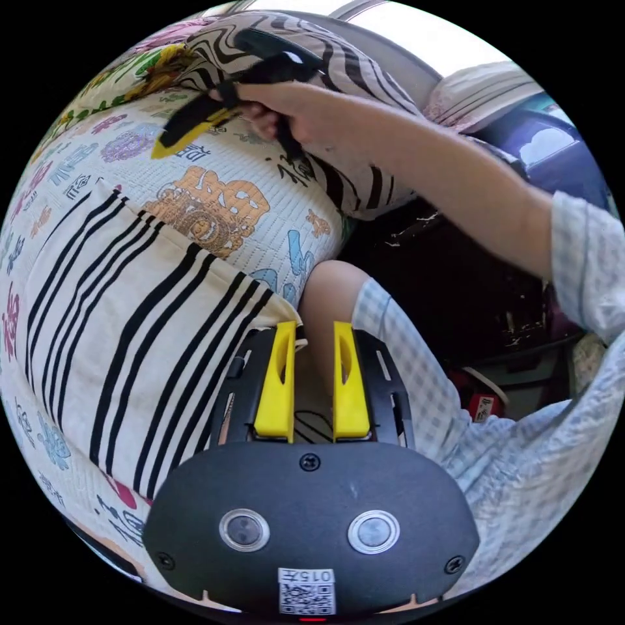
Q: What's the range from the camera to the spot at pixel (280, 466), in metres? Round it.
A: 0.04 metres from the camera.
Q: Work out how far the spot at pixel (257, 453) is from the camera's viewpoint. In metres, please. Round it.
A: Depth: 0.05 metres.
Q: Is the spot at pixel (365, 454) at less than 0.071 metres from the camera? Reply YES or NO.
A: YES
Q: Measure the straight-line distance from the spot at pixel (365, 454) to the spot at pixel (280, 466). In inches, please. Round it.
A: Around 1 inch.
